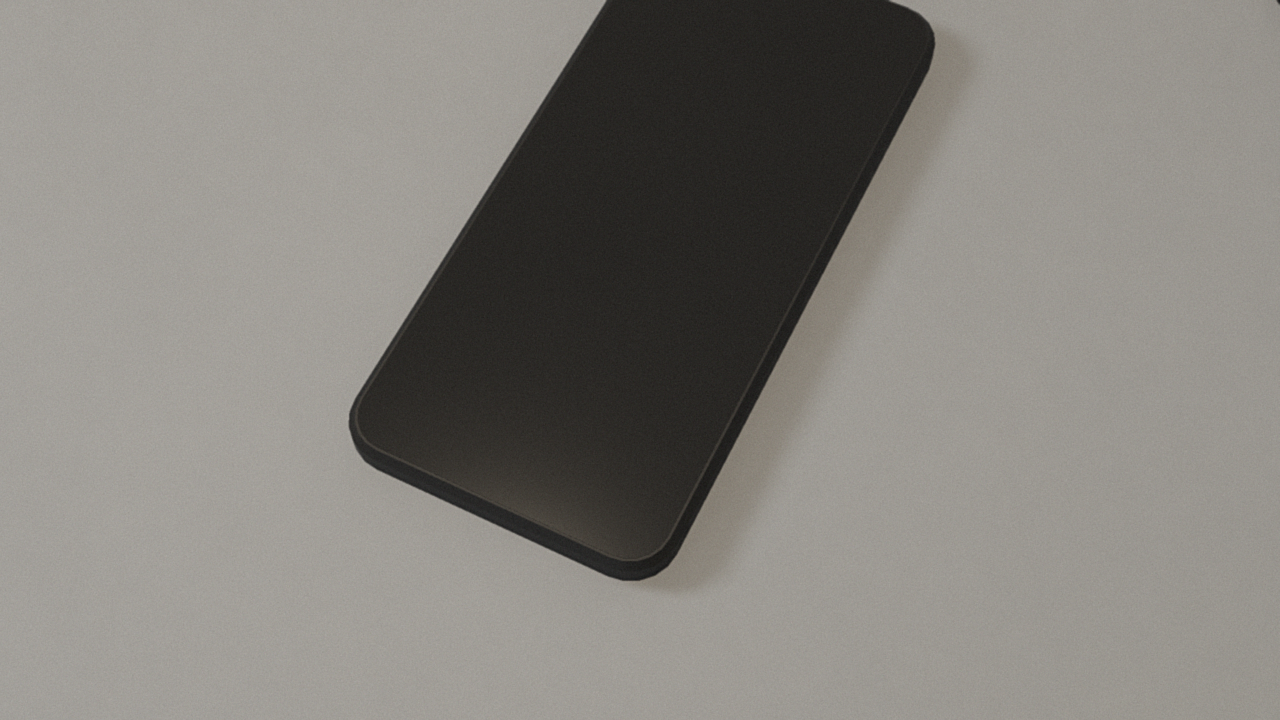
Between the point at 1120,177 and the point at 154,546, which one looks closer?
the point at 154,546

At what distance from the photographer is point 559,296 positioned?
1.210 feet

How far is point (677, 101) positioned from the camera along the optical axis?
1.281ft

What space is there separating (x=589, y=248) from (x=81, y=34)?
132mm

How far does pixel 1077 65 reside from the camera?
15.86 inches

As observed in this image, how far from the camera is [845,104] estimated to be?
1.277ft

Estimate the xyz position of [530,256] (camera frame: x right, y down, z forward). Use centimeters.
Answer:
(-2.2, -2.1, 37.3)

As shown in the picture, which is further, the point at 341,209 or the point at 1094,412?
the point at 341,209

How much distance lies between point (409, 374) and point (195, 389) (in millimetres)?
45

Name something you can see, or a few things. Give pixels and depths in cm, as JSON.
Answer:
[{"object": "phone", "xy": [641, 269], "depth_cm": 37.1}]

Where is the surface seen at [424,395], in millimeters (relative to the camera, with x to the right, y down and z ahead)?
(-42, 7, 359)

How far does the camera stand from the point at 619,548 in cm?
34.3

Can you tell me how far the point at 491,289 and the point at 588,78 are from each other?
5.5 centimetres

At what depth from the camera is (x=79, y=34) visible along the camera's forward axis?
1.354 ft

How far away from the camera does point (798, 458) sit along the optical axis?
360 mm

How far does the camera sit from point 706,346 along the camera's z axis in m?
0.36

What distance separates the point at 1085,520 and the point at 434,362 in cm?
13.1

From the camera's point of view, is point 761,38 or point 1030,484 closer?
point 1030,484
